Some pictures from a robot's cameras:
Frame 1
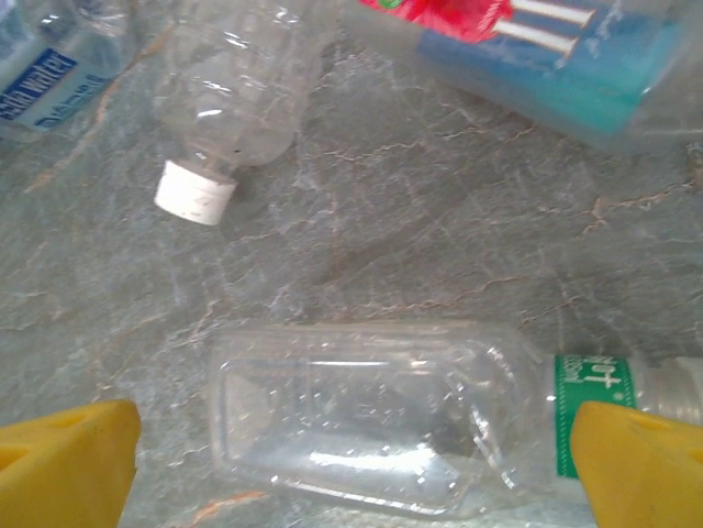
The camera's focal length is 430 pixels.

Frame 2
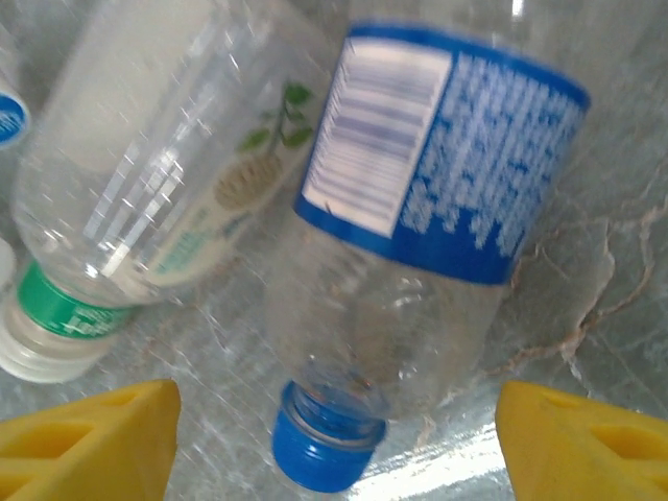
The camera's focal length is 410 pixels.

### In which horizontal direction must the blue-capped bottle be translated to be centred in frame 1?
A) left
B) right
B

